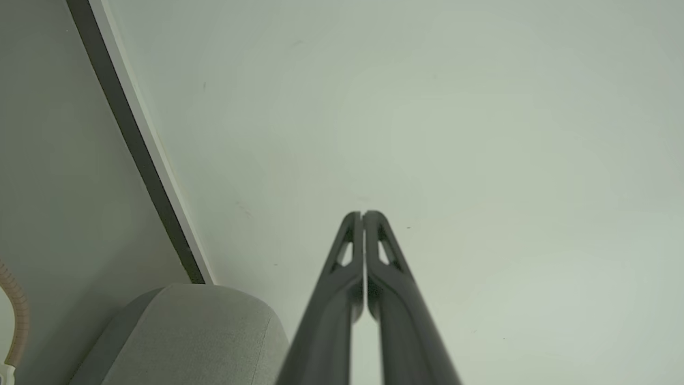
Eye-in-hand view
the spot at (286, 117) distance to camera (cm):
64
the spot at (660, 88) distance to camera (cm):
54
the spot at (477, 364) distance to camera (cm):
114
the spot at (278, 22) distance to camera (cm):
54
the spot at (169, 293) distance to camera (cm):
65
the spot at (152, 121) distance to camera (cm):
67
